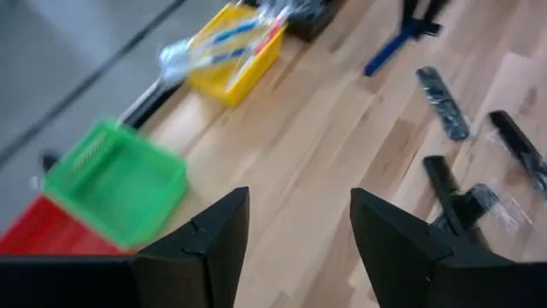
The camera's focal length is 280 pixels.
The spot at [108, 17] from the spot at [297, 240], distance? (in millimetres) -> 2250 mm.
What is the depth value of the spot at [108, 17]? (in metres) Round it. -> 1.91 m.
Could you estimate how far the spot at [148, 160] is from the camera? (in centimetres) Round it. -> 39 cm.
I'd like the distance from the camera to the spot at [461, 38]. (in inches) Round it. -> 17 in.
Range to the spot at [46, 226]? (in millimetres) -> 348 mm.
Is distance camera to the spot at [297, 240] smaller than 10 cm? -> No.
